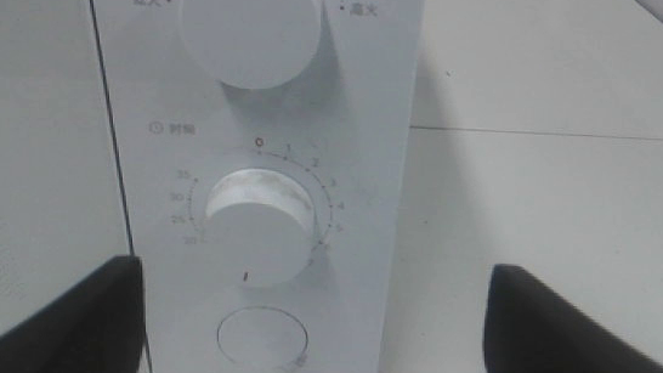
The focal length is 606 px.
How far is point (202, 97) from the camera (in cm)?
18.2
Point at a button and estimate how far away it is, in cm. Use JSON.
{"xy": [261, 339], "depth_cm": 23.4}
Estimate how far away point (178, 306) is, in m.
0.23
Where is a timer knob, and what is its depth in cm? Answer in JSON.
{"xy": [262, 221], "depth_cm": 18.5}
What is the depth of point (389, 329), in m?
0.30
